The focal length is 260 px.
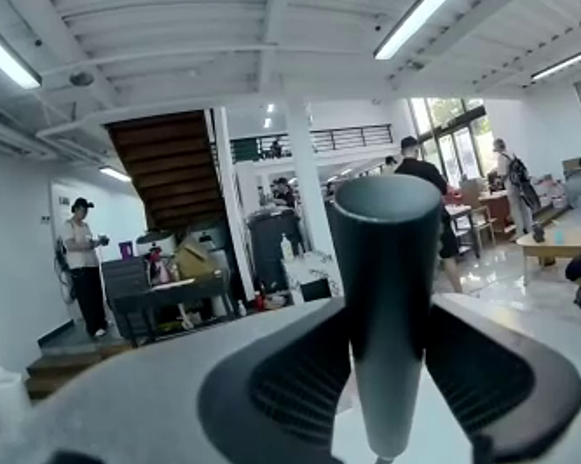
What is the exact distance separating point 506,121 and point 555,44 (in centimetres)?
307.9

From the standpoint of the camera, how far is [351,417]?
842 mm

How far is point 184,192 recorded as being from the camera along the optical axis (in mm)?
4510

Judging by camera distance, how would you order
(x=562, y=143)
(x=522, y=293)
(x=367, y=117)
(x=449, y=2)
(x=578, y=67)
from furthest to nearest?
1. (x=367, y=117)
2. (x=562, y=143)
3. (x=578, y=67)
4. (x=522, y=293)
5. (x=449, y=2)

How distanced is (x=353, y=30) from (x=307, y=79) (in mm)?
1045

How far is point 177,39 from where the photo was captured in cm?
200.0

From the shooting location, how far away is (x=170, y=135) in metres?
3.538

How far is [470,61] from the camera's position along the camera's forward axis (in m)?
2.635

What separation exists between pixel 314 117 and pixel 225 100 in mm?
3831

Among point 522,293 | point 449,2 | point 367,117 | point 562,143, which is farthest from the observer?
point 367,117

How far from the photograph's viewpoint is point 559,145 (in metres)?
3.498

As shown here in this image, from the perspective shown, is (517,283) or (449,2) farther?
(517,283)

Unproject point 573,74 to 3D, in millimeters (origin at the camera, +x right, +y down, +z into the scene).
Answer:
(5468, -2986, 2608)

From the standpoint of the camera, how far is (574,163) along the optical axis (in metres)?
3.208

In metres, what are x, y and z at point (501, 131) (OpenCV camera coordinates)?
(5.037, -2.316, 4.691)

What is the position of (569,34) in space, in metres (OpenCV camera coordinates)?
(3.543, -2.540, 1.522)

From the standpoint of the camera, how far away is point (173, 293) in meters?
2.447

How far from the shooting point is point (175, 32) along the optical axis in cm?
190.0

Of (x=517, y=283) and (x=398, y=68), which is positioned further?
(x=398, y=68)

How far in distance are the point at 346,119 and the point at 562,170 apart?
5.507m

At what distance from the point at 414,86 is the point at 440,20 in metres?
1.622

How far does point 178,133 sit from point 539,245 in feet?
14.672

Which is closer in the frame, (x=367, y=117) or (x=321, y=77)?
(x=321, y=77)
